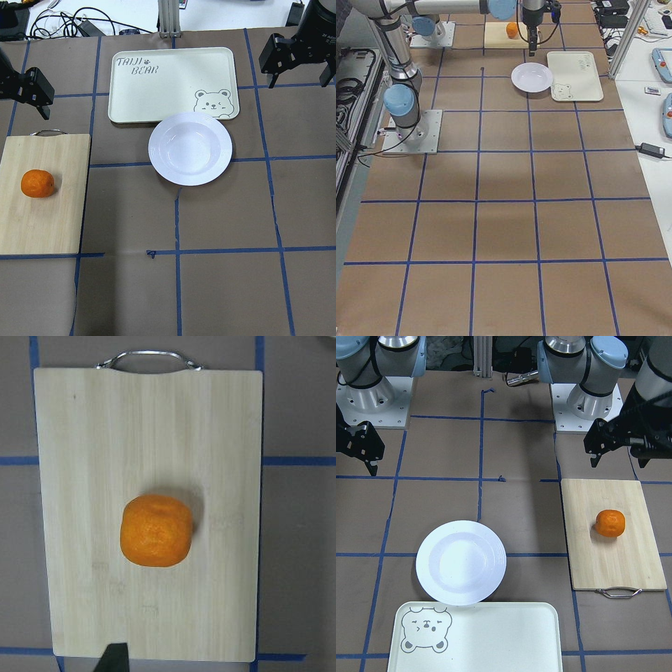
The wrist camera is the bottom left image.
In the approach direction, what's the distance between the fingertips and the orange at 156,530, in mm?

193 mm

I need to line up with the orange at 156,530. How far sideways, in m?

0.064 m to the left

